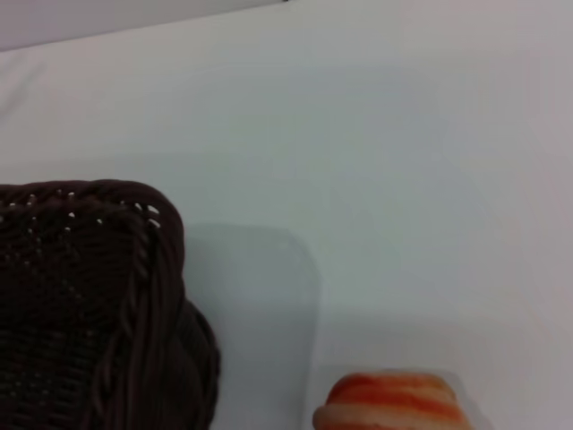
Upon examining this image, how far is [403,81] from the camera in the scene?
1.086 feet

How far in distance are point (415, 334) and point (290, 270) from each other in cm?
7.4

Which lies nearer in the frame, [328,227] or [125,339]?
[125,339]

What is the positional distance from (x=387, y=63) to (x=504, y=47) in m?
0.069

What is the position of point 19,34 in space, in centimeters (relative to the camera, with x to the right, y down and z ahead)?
(-25.8, -17.2, 51.7)

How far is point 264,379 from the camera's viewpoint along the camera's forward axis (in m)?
0.255

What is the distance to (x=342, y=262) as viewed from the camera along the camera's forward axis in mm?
275

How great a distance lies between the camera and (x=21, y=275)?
272 mm

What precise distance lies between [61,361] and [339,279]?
156 mm

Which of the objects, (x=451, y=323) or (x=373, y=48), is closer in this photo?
(x=451, y=323)

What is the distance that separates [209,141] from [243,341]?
14.9 centimetres

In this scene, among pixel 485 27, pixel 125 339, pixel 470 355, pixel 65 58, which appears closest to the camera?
pixel 125 339

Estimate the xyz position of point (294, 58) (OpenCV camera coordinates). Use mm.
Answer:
(1, -110, 381)

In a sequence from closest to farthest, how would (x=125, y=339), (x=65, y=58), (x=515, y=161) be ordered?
(x=125, y=339), (x=515, y=161), (x=65, y=58)

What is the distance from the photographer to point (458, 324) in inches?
9.36

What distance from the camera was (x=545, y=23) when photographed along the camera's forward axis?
0.317 meters

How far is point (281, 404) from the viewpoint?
24.5cm

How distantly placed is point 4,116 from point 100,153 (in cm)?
14.0

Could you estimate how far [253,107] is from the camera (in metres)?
0.366

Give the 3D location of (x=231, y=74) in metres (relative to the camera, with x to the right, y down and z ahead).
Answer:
(-0.045, -0.103, 0.395)

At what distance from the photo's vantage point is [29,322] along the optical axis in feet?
1.014

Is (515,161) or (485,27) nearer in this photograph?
(515,161)

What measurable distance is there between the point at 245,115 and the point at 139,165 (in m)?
0.082
